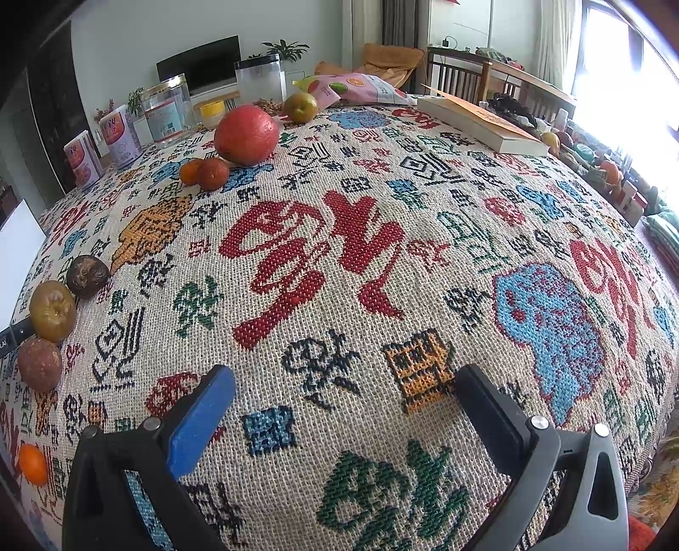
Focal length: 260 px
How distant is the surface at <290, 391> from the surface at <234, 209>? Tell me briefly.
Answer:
roughly 149 millimeters
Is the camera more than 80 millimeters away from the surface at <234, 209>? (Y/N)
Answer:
Y
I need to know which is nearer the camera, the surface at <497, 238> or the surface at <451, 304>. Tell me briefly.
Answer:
The surface at <451, 304> is in front.
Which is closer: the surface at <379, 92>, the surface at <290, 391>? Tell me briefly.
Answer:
Closer: the surface at <290, 391>
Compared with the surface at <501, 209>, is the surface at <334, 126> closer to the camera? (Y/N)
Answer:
N
